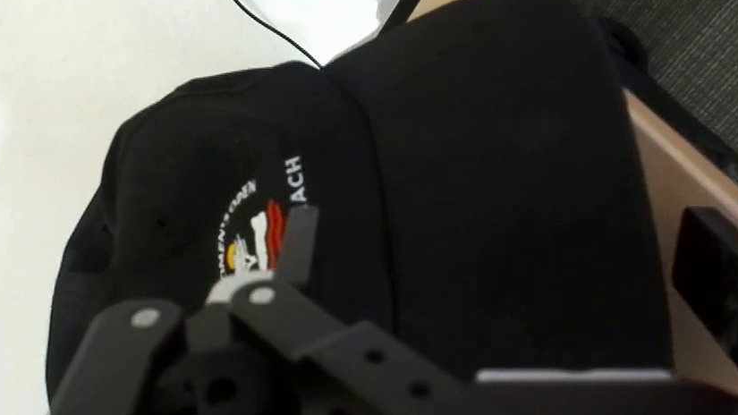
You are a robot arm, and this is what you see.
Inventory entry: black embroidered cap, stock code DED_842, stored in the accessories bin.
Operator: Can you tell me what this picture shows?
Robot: A black cap with a colorful embroidered logo and white lettering lies on a pale surface, with a dark robotic gripper in front of it.
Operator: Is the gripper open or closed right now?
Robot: It's hard to tell from this view, because the gripper is dark, blurry and partly cut off by the edge of the photo.
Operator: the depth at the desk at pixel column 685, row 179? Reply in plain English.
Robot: Approximately 0.171m.
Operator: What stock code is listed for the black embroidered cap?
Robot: The stock code listed is DED_842.
